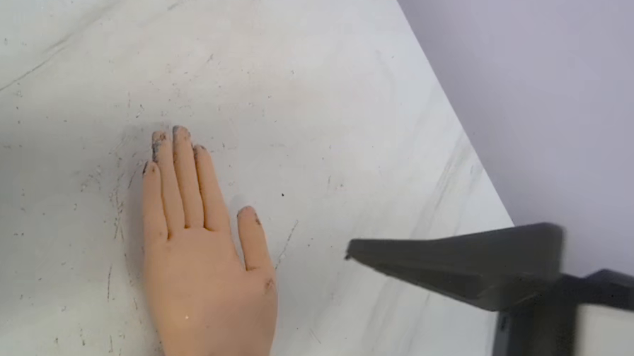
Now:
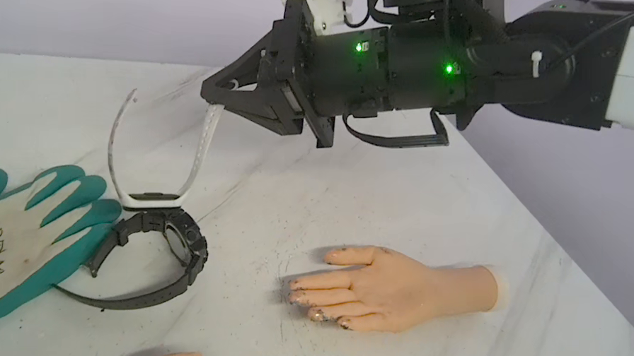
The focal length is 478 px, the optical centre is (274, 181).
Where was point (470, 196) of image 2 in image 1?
[393, 81]
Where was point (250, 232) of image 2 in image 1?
[77, 121]
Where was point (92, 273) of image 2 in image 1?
out of view
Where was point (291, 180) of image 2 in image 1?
[157, 39]
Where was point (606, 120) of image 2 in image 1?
moved
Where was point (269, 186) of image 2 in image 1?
[120, 46]
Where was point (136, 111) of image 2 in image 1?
out of view
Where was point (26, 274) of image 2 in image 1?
out of view
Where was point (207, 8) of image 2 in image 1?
out of view
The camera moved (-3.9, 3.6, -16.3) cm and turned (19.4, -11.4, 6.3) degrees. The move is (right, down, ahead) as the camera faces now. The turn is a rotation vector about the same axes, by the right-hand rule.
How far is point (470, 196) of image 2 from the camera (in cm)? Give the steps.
Match in image 1: (393, 81)
Lens distortion: small, but non-square pixels can throw off triangulation
Depth by eye ~ 70.3 cm
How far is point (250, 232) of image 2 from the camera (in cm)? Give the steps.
Match in image 1: (77, 121)
Lens distortion: small
Corrected for the turn = (77, 121) rotated by (-19.4, 11.4, -6.3) degrees = (182, 300)
Parallax in x = 182 - 250 = -68 px
Pixels from centre = 182 - 274 = -92 px
Depth = (focal length * move right - pixels from centre * move ahead) / parallax = (478 * (-3.9) - (-92) * (-16.3)) / (-68) = (-1864.2 - 1499.6) / (-68) = -3363.8 / (-68) = 49.5 cm
